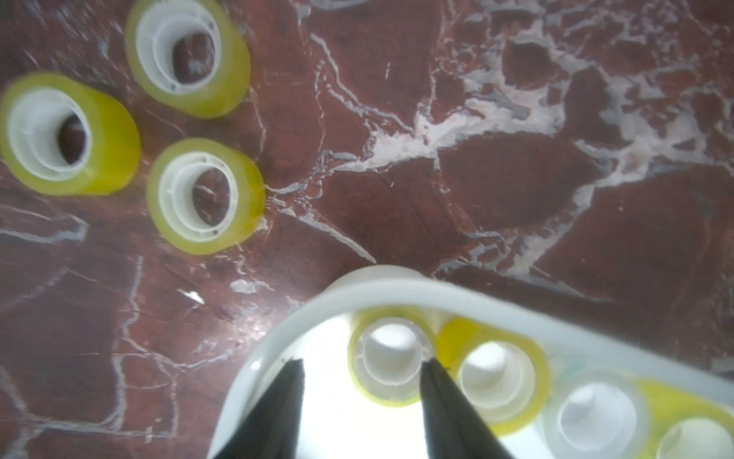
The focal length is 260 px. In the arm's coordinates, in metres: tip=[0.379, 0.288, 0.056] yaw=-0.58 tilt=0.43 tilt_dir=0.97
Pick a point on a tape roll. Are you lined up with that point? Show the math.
Tape roll: at (113, 144)
Going straight down, the gripper lands at: (361, 327)
Offset right in the image ≈ -0.111 m
Offset up in the image ≈ 0.084 m
Image right, in the arm's axes = (cos(yaw), sin(yaw)) = (cos(-0.58), sin(-0.58)) = (0.836, -0.548)
Image up, in the arm's axes = (-sin(yaw), cos(yaw)) = (0.548, 0.836)
Move = offset right × image right + offset up × image up = -0.111 × (0.836, -0.548) + 0.084 × (0.548, 0.836) = (-0.047, 0.131) m
Target = tip + move = (0.379, 0.288) + (-0.047, 0.131) = (0.332, 0.419) m
Distance to move = √((-0.047)² + 0.131²) = 0.139 m
Lined up (within 0.02 m)? 0.139 ≥ 0.02, so no
